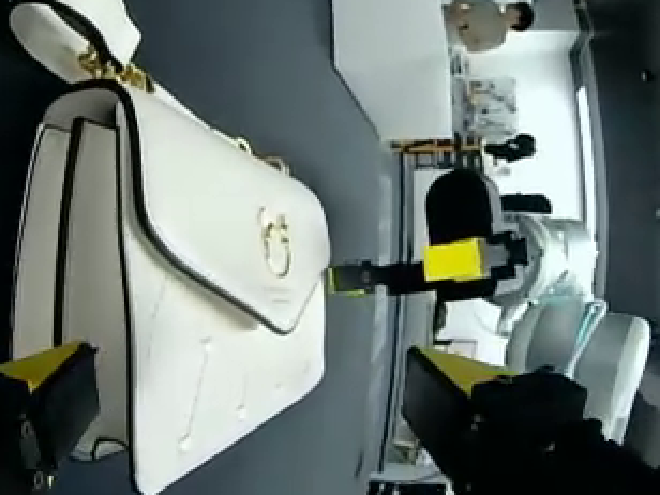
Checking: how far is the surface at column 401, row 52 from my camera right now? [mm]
527
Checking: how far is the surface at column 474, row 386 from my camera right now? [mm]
88
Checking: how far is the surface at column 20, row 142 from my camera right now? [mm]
134
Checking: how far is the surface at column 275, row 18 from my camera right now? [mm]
364
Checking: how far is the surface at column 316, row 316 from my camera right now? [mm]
302
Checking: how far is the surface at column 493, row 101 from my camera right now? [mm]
5537
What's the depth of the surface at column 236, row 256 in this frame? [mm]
179
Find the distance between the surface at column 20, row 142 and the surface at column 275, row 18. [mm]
292
